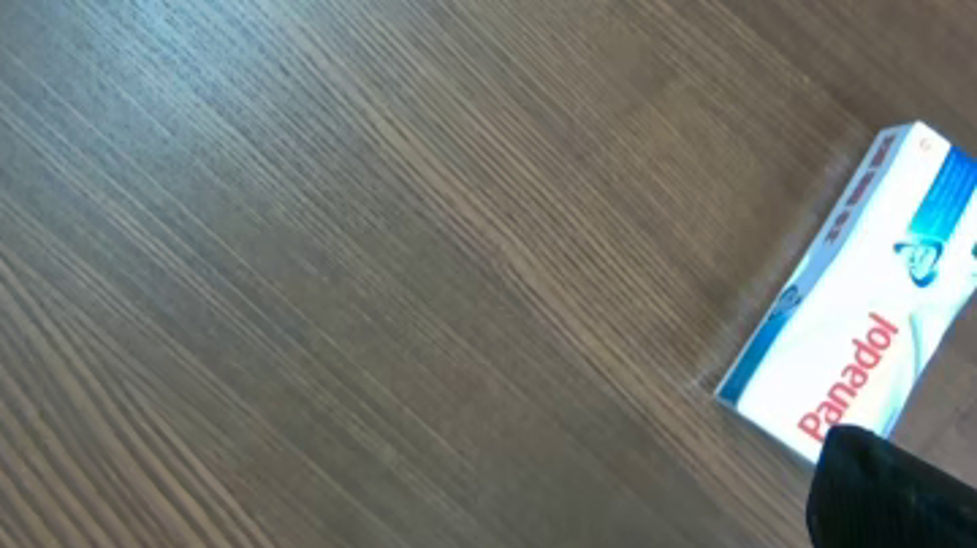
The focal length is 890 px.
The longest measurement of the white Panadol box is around 11.9 centimeters.
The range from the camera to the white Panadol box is 30.0 centimeters.
